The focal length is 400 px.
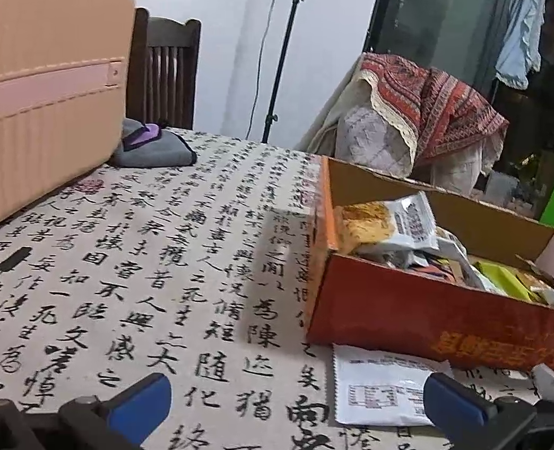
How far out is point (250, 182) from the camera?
1.698 ft

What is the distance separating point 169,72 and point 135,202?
722 mm

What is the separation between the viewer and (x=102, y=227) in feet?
1.132

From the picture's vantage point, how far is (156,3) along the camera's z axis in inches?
32.82

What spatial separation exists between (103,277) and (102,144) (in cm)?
22.8

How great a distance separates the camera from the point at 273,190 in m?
0.502

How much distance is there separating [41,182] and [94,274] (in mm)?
144

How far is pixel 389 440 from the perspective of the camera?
0.629 ft

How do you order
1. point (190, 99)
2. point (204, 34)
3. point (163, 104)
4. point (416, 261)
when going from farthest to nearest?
point (204, 34) > point (190, 99) > point (163, 104) > point (416, 261)

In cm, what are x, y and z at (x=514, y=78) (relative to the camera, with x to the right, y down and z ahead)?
(154.5, -103.7, 218.1)

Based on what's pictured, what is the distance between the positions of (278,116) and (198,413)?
1710 mm

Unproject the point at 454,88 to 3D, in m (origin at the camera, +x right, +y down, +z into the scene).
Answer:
(0.546, -0.447, 1.113)

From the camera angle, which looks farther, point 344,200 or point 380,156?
point 380,156

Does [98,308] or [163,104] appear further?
[163,104]

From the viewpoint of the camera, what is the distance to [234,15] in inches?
61.42

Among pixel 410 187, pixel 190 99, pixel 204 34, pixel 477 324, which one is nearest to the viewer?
pixel 477 324

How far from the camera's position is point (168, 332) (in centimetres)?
24.1

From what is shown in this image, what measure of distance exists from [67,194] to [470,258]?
0.475 meters

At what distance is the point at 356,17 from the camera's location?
5.592 feet

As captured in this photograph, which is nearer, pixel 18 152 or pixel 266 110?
pixel 18 152

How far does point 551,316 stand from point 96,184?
460 millimetres

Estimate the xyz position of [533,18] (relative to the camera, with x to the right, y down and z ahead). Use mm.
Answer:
(1662, -1464, 1996)

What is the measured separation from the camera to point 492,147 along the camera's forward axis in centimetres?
124.1
